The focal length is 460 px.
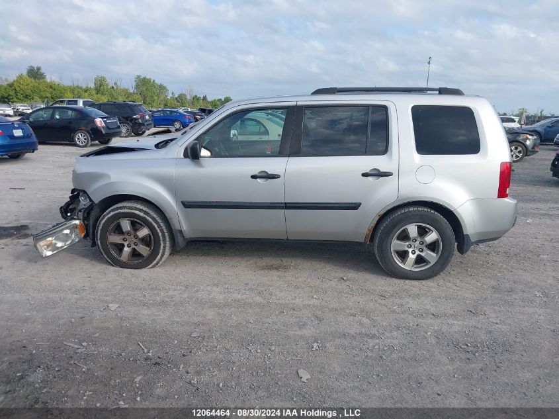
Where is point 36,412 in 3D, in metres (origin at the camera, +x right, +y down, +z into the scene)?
(-1.45, 1.21, 2.77)

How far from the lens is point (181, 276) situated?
4.89 meters

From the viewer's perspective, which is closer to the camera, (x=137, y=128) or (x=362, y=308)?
(x=362, y=308)

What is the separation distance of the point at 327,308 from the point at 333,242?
954mm

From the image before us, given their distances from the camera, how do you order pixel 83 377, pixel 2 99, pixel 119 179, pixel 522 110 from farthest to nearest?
pixel 2 99 > pixel 522 110 > pixel 119 179 > pixel 83 377

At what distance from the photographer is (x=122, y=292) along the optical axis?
14.7 feet

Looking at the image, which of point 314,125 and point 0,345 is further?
point 314,125

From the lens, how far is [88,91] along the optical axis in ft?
192

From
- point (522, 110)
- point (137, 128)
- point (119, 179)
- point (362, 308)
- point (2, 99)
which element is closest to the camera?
point (362, 308)

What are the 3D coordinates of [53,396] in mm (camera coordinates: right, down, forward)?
(-1421, 1176, 2900)

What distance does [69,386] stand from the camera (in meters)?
3.00

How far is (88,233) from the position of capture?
5160 millimetres

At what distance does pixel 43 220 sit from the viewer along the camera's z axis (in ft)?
22.9

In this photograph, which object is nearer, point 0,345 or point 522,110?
point 0,345

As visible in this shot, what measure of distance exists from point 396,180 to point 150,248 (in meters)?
2.69

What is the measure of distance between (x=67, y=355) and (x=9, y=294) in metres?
1.49

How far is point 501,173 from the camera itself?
14.6 ft

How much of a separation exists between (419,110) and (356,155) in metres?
0.78

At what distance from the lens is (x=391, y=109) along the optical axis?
15.2 feet

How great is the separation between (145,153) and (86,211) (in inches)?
37.6

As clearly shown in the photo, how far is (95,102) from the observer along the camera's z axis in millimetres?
23344

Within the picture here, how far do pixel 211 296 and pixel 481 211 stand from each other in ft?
9.05

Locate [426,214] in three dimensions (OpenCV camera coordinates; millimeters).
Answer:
(1452, 52, 4562)
